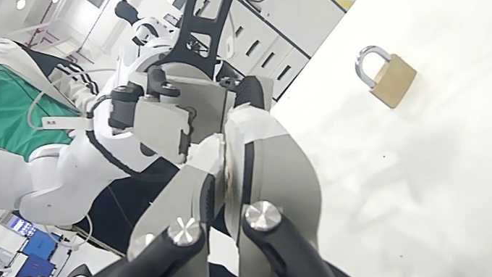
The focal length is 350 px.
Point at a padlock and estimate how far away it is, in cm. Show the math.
Location: (393, 82)
Edge pixels: (371, 89), (396, 56)
Size in pixels = √((396 - 371)² + (89 - 56)²) = 41 px
Real size ≈ 4.1 cm
Distance from the camera = focal length · real size / size in pixels = 350 · 4.1 / 41 = 35.0 cm
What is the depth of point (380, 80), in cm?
34.6
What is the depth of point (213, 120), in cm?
22.9
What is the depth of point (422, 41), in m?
0.367
